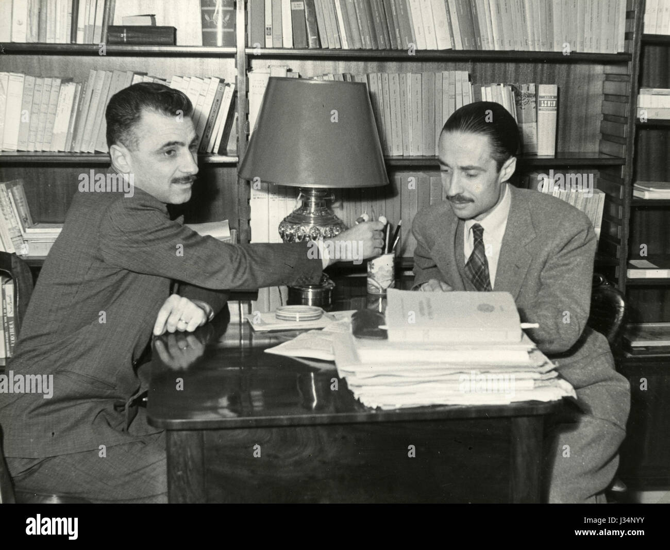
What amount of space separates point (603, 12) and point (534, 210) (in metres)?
1.15

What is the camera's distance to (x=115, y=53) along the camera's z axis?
2.59m

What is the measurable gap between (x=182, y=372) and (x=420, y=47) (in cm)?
162

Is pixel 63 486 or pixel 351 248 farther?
pixel 351 248

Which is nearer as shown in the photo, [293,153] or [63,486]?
[63,486]

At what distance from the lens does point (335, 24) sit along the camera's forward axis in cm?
256

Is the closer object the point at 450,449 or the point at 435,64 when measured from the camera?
the point at 450,449

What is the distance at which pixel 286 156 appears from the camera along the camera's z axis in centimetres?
203

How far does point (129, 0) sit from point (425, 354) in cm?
204

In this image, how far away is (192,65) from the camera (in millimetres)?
2805

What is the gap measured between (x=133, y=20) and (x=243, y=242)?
83 centimetres

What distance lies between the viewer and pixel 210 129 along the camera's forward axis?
2.59 meters

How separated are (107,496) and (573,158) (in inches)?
75.7

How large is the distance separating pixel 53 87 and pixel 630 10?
6.46 feet

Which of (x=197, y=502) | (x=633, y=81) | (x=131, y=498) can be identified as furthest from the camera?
(x=633, y=81)

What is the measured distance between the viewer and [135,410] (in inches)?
70.7

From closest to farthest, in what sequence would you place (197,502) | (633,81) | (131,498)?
(197,502) → (131,498) → (633,81)

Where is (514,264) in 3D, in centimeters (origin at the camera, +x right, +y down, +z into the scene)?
(43, -3, 184)

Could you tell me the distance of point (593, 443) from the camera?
68.4 inches

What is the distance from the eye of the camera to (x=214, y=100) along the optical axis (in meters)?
2.57

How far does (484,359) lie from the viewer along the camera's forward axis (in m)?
1.23

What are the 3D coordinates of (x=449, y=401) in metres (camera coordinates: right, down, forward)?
(0.18, 0.20, 1.21)

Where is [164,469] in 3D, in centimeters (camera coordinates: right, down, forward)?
(-35, 40, 156)
